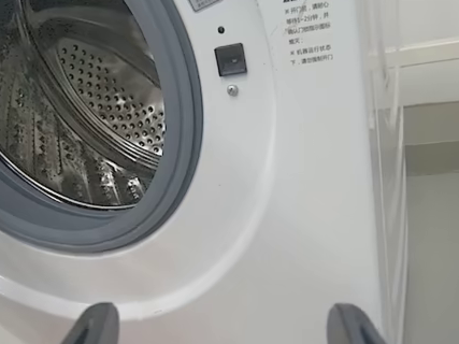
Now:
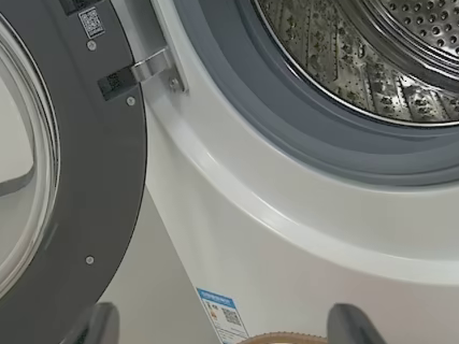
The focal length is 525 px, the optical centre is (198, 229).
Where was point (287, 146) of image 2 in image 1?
[11, 228]
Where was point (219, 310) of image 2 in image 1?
out of view
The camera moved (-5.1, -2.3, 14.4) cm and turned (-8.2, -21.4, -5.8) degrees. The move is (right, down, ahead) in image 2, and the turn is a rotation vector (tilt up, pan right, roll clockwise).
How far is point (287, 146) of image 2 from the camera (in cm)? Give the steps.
In image 1: (11, 228)
Lens distortion: small
With the camera's turn undone = (11, 228) rotated by (8.2, 21.4, 5.8) degrees = (218, 145)
Disparity in x = 218 - 287 = -69 px
Pixels from centre = 218 - 198 = 20 px
Depth = (focal length * move right - pixels from centre * move ahead) / disparity = (525 * (-5.1) - 20 * 14.4) / (-69) = (-2677.5 - 288) / (-69) = -2965.5 / (-69) = 43.0 cm
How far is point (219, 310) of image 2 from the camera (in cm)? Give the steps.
In image 1: out of view, so can't triangulate
Depth ≈ 66.5 cm
